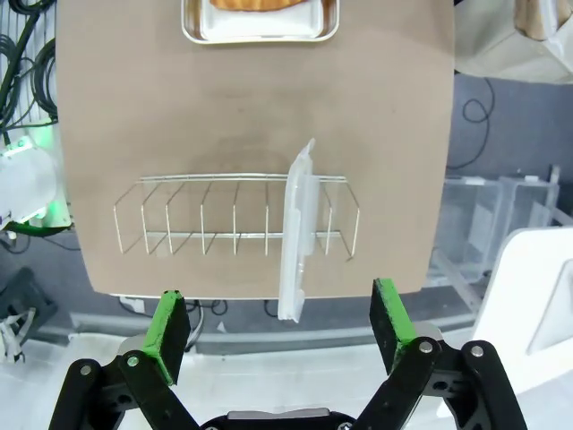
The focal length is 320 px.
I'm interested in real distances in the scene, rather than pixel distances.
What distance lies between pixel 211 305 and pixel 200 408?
541mm

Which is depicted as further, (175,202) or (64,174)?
(64,174)

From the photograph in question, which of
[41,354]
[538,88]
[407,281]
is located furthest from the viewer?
[41,354]

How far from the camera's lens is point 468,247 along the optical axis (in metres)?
1.52

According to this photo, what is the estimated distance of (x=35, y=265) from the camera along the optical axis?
1471 millimetres

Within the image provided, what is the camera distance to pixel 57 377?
1.39 m

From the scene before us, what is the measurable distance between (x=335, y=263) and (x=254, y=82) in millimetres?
297

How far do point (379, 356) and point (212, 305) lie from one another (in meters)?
0.94

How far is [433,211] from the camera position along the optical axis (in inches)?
19.00

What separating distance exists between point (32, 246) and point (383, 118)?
6.136 feet

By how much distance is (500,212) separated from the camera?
4.383 ft

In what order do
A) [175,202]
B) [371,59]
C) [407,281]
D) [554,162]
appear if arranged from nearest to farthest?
[371,59] → [175,202] → [407,281] → [554,162]

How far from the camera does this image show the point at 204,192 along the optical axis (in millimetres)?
455

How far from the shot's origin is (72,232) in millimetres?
1398

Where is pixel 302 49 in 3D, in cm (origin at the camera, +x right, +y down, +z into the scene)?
(2.1, -22.5, 38.6)

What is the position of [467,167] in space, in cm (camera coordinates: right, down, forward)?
(85.1, -25.3, 135.2)

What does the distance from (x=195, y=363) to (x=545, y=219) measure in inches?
79.64

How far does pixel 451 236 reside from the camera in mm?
1502

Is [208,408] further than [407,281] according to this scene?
Yes

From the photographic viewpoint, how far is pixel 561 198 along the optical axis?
1.35 m

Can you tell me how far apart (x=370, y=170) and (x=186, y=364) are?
61.12 inches

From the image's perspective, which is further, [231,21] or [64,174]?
[64,174]

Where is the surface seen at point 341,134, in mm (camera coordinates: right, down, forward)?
(76, -119, 433)
